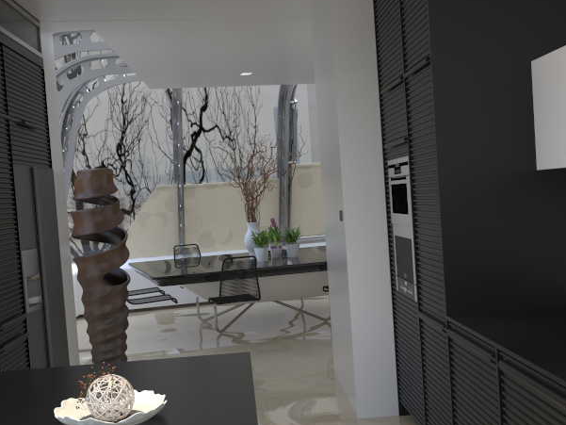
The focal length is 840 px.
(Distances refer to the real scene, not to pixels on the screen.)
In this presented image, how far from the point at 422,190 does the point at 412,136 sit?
1.05 ft

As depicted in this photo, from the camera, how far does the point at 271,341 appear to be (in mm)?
8522

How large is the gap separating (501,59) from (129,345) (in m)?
5.97

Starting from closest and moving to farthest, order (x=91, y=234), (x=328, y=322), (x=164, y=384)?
(x=164, y=384), (x=91, y=234), (x=328, y=322)

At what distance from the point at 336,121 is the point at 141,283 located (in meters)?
6.74

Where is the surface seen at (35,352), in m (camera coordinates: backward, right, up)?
(-5.40, -1.62, -0.92)

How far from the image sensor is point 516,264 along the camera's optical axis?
401 cm

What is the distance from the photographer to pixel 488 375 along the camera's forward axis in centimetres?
339

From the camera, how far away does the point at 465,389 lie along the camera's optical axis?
3775 millimetres

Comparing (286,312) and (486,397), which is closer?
(486,397)

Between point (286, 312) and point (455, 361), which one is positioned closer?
point (455, 361)

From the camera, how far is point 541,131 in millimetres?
3911

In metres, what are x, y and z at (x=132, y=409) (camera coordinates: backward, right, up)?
(-2.57, -0.47, -0.61)

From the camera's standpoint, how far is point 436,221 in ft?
13.5

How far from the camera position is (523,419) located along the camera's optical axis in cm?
302

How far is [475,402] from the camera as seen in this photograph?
3639 mm

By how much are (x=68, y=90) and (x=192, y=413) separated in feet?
25.9

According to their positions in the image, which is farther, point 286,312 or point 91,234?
point 286,312

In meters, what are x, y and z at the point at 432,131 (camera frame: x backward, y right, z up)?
(-4.06, 0.72, 0.39)

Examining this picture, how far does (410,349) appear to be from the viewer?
4971 millimetres

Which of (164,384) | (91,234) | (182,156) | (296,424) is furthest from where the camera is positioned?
(182,156)

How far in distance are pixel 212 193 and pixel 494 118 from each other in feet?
27.5

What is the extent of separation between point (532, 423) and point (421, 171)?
174 cm
